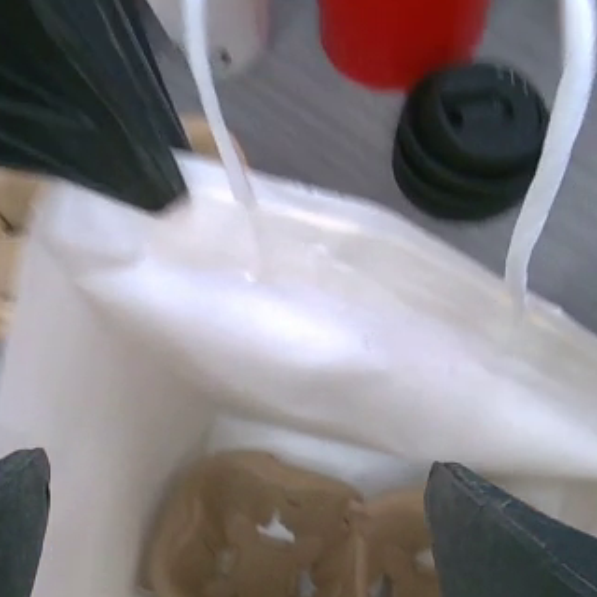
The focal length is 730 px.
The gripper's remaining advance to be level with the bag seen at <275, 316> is 9.3 centimetres.
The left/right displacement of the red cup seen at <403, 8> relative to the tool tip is 8.6 centimetres right.
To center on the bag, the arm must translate right.
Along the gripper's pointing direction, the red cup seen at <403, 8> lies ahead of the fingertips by 32.8 centimetres.
